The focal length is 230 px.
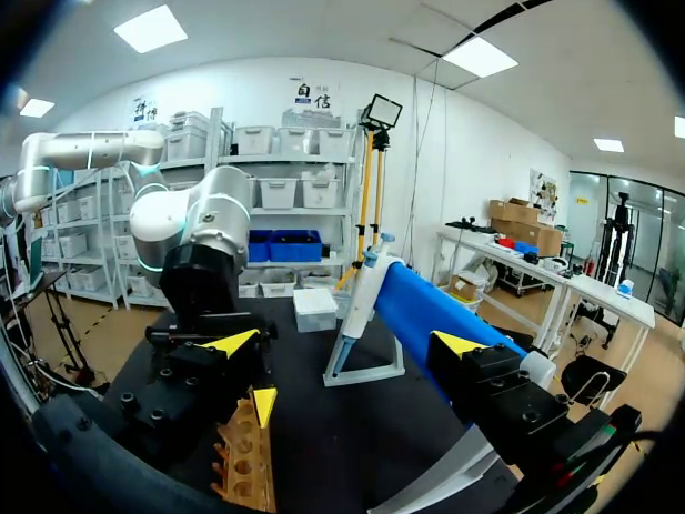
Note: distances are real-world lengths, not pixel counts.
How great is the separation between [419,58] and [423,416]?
2.786m

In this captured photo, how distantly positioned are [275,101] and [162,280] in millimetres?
2440

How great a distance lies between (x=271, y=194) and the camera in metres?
1.629

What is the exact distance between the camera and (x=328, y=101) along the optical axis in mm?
2040

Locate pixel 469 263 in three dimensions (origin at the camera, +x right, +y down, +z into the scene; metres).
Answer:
(1.774, 0.101, 2.953)

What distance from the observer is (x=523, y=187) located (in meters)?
2.925

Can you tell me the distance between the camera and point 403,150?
2.364 meters

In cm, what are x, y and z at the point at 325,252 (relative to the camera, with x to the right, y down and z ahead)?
(-14.2, -3.8, 199.9)

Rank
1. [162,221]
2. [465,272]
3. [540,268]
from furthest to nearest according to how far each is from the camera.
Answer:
[465,272], [540,268], [162,221]

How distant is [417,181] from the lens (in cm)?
249.9

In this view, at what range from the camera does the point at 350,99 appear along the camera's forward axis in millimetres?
2078

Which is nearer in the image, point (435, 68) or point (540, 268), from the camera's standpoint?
point (540, 268)

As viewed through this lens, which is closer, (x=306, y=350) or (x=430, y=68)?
(x=306, y=350)

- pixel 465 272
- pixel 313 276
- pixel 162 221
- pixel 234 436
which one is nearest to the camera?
pixel 234 436

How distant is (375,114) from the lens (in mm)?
1436

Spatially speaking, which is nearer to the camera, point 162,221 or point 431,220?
point 162,221

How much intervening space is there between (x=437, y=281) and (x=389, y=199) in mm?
1137

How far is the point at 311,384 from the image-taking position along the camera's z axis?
403 millimetres

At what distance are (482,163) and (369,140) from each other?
2067 millimetres

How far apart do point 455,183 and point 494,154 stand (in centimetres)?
95.0

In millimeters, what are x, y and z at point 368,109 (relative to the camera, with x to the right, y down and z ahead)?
(176, -1039, 1410)

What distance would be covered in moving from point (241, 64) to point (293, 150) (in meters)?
1.403

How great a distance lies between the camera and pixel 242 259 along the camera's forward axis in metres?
0.284
